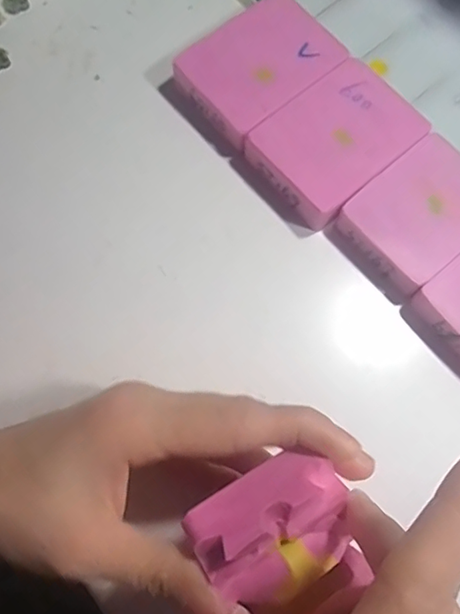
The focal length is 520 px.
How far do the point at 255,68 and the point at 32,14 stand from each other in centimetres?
14.2

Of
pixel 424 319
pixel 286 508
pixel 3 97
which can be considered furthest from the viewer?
pixel 3 97

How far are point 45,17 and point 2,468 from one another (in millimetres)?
257

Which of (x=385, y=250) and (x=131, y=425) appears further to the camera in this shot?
(x=385, y=250)

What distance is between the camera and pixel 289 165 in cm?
25.7

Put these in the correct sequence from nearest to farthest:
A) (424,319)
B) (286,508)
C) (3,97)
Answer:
(286,508) → (424,319) → (3,97)

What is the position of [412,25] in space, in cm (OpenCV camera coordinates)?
(10.4, -16.0, 30.0)

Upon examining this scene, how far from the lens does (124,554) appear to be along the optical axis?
16.8cm

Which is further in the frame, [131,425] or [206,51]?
[206,51]

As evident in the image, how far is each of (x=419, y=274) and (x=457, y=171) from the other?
5.8 cm

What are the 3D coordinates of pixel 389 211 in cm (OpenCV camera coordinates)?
(7.7, -4.6, 25.4)

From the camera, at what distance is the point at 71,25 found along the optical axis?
0.302 m

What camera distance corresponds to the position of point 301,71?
0.888 ft

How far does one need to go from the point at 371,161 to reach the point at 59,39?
191mm

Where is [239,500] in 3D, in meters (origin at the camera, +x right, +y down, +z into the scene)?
(0.003, 0.061, 0.166)

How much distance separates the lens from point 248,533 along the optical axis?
6.25 inches

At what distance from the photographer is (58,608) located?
301mm

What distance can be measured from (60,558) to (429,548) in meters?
0.114

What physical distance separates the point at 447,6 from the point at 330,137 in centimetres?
12.5

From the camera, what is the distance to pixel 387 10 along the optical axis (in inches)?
11.89

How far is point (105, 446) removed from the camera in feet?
0.569

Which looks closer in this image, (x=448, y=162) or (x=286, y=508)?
(x=286, y=508)

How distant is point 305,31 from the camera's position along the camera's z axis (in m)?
0.278
